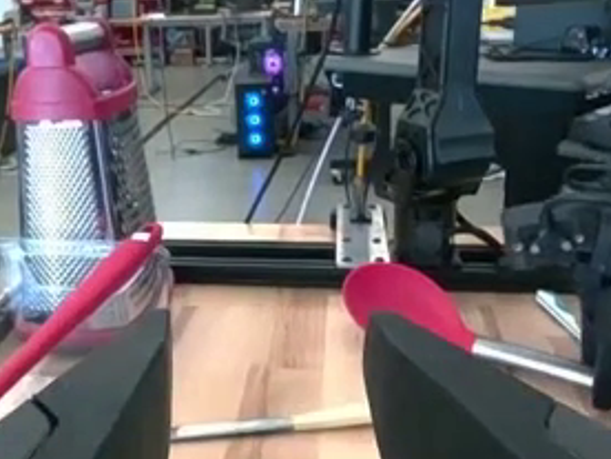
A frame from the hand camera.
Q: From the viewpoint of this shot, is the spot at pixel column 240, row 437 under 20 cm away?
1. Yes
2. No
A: 2
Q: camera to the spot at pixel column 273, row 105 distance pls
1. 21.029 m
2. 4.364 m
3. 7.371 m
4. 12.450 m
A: 2
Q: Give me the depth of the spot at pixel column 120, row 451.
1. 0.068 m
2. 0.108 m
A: 1
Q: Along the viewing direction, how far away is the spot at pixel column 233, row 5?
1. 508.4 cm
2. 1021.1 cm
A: 1
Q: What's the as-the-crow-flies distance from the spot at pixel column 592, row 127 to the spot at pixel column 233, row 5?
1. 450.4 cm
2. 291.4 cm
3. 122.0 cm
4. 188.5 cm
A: 1
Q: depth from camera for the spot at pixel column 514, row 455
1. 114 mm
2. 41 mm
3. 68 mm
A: 3
